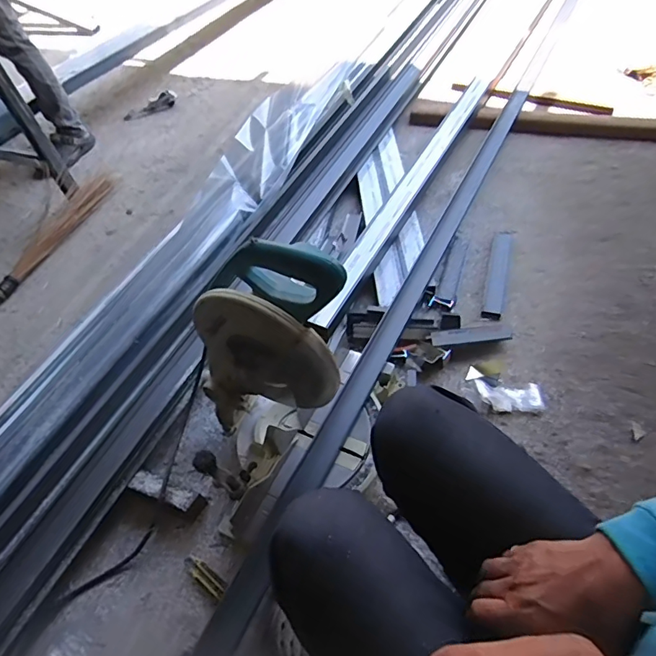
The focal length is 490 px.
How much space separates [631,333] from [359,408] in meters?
0.666

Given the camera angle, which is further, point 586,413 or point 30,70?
point 30,70

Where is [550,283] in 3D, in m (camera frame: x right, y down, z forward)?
(0.578, -0.117, 1.273)

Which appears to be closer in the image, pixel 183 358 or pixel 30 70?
pixel 183 358

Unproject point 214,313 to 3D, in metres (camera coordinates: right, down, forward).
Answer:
(-0.180, -0.023, 0.774)

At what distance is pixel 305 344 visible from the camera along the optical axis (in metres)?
0.711

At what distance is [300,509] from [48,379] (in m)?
0.908

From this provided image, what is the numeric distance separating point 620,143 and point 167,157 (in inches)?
62.92

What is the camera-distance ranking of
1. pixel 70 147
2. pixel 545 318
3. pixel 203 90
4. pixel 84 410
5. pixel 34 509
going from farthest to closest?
pixel 203 90
pixel 70 147
pixel 545 318
pixel 84 410
pixel 34 509

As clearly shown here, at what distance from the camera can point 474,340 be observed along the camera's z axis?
1.137 metres

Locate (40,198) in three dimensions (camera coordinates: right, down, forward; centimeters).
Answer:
(-105.7, -47.6, 180.1)

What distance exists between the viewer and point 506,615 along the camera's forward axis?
430 millimetres

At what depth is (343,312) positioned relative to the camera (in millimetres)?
1229

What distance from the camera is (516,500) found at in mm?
514

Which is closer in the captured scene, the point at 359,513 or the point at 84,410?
the point at 359,513

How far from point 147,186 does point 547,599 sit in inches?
70.81

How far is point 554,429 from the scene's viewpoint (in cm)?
102.1

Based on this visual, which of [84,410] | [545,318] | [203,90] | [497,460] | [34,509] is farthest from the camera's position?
[203,90]

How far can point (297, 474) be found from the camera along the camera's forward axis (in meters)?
0.946

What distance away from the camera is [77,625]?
0.900 meters

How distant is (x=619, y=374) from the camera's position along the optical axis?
1077 millimetres

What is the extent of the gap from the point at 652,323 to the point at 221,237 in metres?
1.111

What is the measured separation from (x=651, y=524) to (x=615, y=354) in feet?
2.675
